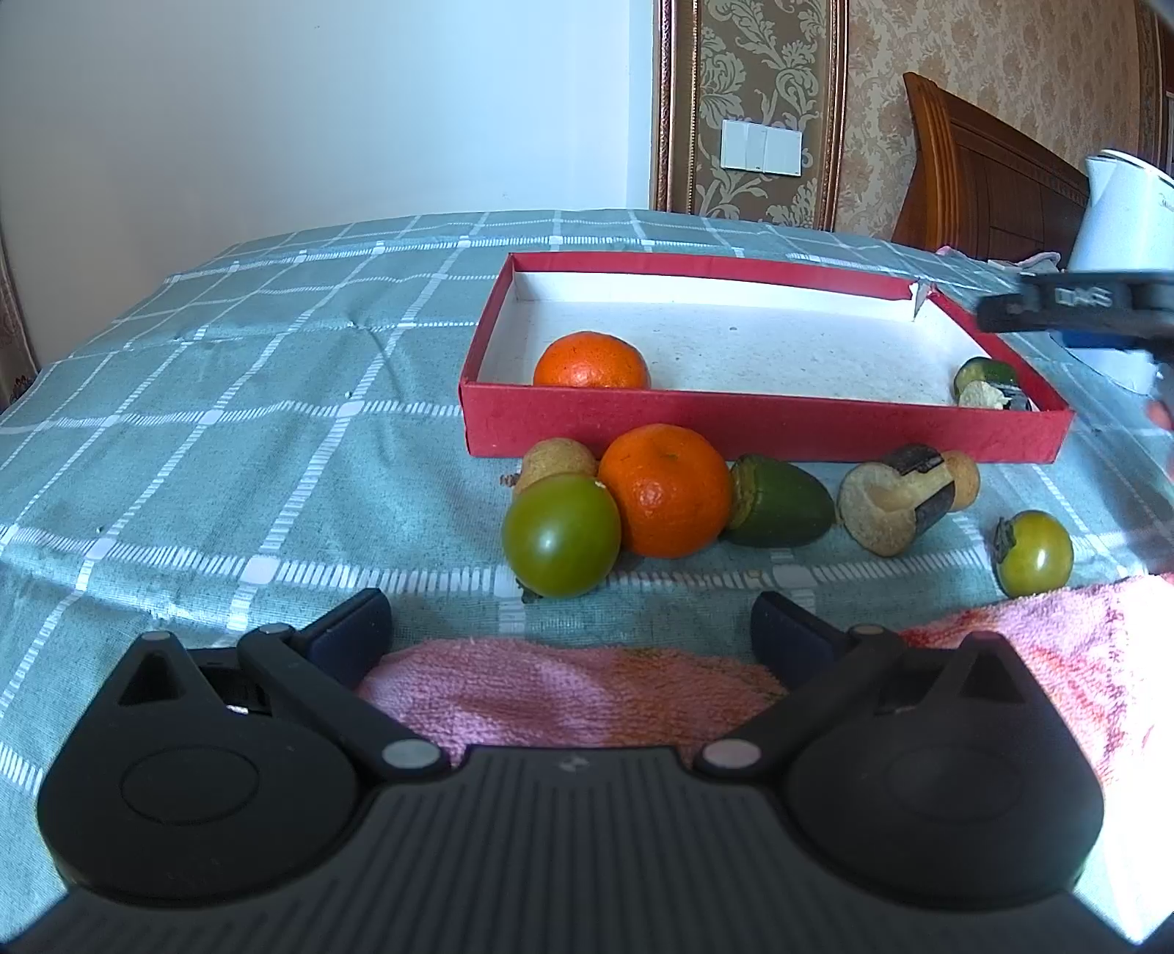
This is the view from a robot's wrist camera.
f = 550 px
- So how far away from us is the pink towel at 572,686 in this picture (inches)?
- 4.6 inches
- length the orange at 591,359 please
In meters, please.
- 0.041 meters
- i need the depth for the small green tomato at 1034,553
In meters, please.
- 0.139 meters
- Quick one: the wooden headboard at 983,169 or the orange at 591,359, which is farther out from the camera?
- the wooden headboard
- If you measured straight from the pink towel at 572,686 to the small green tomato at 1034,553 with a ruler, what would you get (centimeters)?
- 16.4 centimeters
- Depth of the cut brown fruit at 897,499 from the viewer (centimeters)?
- 16.1 centimeters
